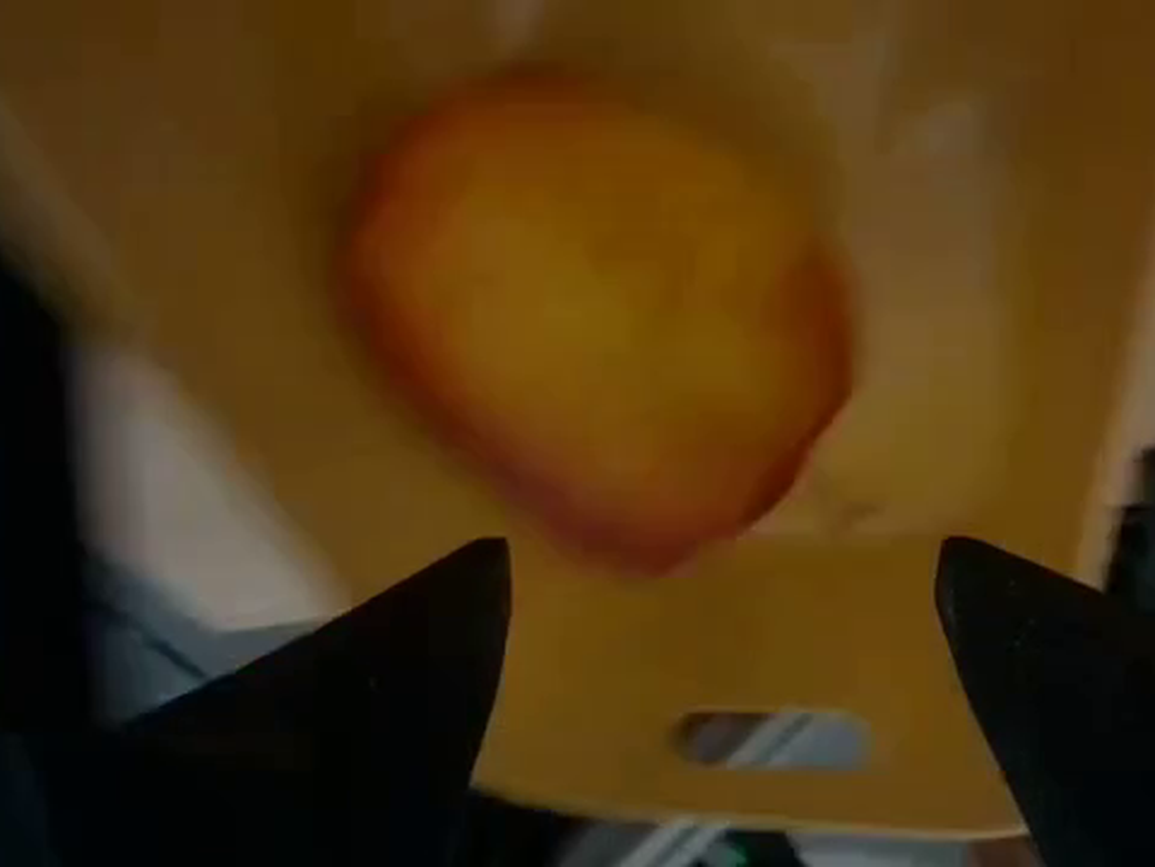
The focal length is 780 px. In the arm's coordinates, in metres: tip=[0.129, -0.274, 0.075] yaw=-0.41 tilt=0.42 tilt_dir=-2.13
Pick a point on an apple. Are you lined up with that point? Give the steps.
Apple: at (600, 338)
Going straight down, the gripper lands at: (737, 353)
Gap right in the image ≈ -0.024 m
Gap up in the image ≈ 0.006 m
Image right, in the arm's axes = (cos(yaw), sin(yaw)) = (cos(-0.41), sin(-0.41)) = (0.917, -0.399)
Image up, in the arm's axes = (-sin(yaw), cos(yaw)) = (0.399, 0.917)
Move = gap right × image right + gap up × image up = -0.024 × (0.917, -0.399) + 0.006 × (0.399, 0.917) = (-0.020, 0.015) m
Target = tip + move = (0.129, -0.274) + (-0.020, 0.015) = (0.109, -0.259) m
Distance to move = √((-0.020)² + 0.015²) = 0.025 m
Lined up (within 0.02 m)? 0.025 ≥ 0.02, so no
